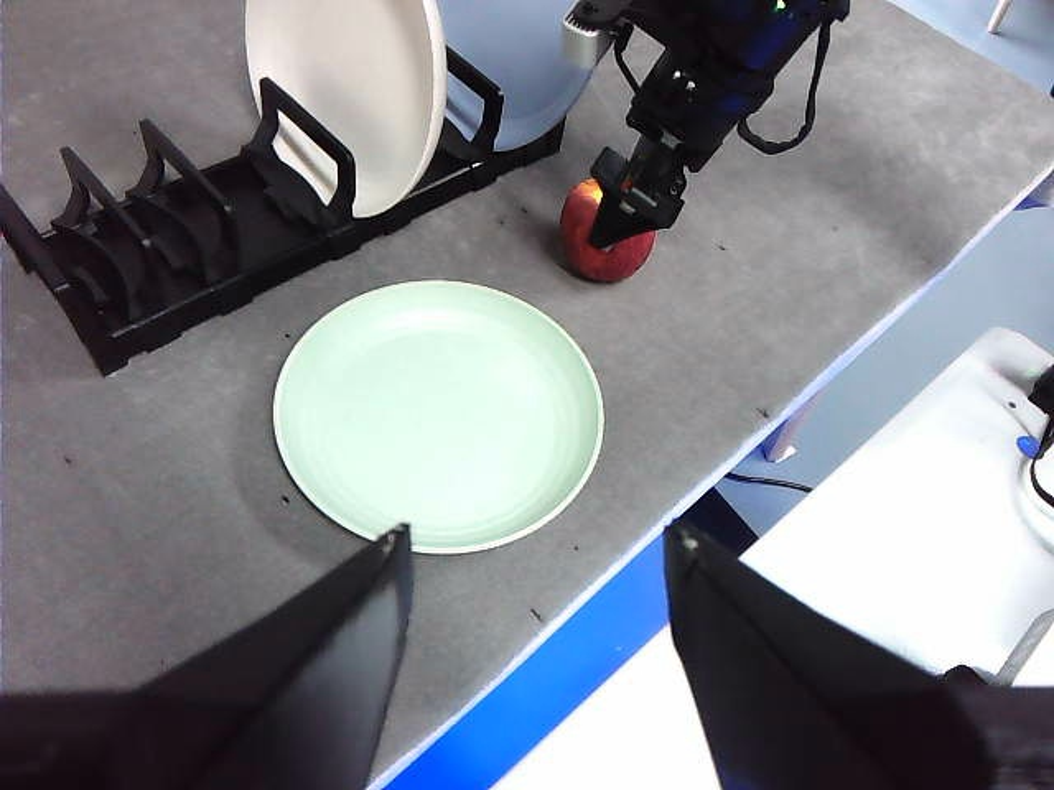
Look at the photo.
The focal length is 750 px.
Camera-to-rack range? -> 50.8 centimeters
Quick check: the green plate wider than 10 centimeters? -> yes
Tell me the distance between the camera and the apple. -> 55.2 centimeters
